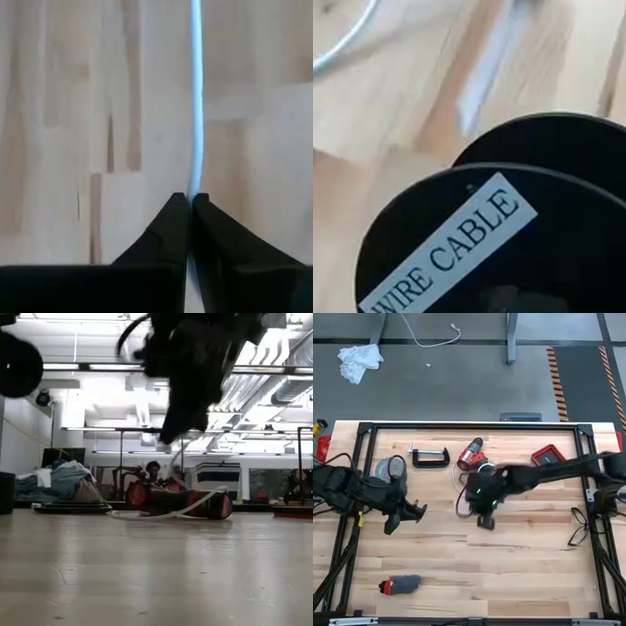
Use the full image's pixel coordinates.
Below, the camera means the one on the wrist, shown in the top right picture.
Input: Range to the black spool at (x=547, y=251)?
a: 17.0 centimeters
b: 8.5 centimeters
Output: b
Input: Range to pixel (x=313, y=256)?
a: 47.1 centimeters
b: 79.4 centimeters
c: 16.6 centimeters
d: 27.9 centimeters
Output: d
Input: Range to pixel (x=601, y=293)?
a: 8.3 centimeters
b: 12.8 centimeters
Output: a
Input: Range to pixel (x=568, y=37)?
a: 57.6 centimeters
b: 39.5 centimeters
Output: b
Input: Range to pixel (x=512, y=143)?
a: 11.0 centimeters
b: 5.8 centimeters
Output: a
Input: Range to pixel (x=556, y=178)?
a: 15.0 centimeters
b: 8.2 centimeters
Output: b
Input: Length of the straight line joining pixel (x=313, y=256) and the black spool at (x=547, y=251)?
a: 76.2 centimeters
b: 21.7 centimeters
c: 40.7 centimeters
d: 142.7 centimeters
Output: b
